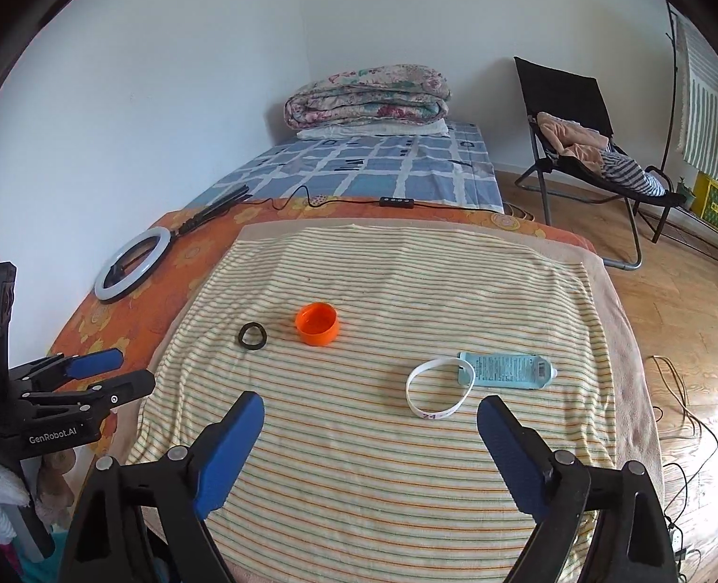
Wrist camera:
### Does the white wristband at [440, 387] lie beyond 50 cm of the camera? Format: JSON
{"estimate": false}

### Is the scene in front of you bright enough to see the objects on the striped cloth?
Yes, the room is well lit and the objects on the cloth are clearly visible.

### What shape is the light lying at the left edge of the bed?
A ring

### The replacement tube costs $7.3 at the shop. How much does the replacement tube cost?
$7.3

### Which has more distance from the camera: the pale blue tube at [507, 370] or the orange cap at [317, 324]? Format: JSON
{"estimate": "orange cap"}

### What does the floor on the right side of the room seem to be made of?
It seems to be made of wood or a wood-look material.

